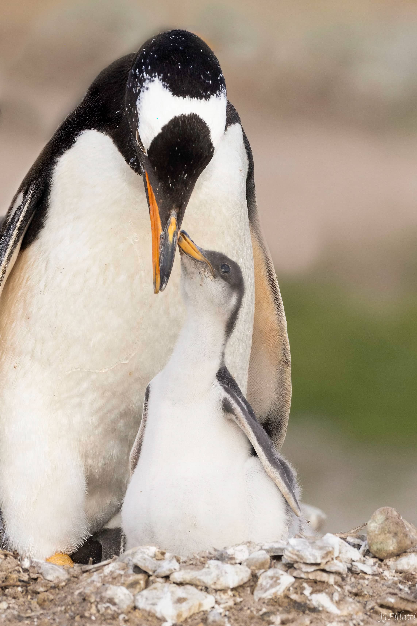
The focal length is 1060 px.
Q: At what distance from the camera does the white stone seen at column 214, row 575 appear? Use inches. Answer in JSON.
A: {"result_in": 24.5}
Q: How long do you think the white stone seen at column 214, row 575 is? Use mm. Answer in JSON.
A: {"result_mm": 48}
